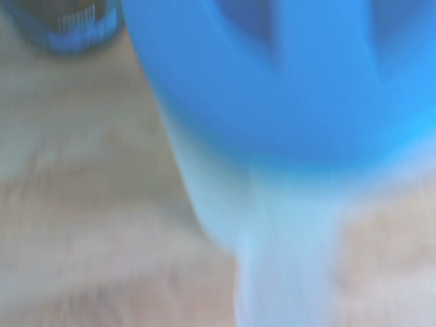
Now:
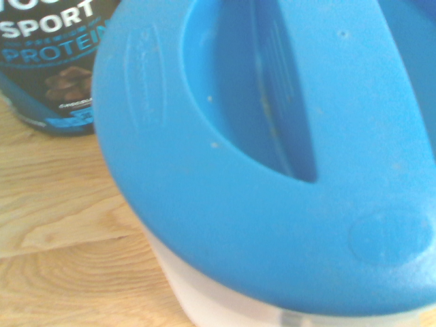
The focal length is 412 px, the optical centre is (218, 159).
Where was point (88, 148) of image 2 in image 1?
[88, 68]
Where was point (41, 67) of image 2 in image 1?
out of view
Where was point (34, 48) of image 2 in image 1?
out of view
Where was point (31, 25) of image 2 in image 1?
out of view
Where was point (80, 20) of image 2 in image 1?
out of view
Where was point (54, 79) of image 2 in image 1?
out of view
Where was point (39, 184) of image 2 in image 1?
[47, 102]
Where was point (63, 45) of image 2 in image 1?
out of view
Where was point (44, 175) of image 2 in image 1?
[51, 93]
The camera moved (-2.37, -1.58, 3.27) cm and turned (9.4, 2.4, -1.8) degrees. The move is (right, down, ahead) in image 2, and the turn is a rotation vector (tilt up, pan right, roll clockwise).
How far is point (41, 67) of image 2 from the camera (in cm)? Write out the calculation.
In image 1: out of view, so can't triangulate
Depth ≈ 28.1 cm
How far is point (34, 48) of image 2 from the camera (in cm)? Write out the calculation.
In image 1: out of view, so can't triangulate
Depth ≈ 26.6 cm
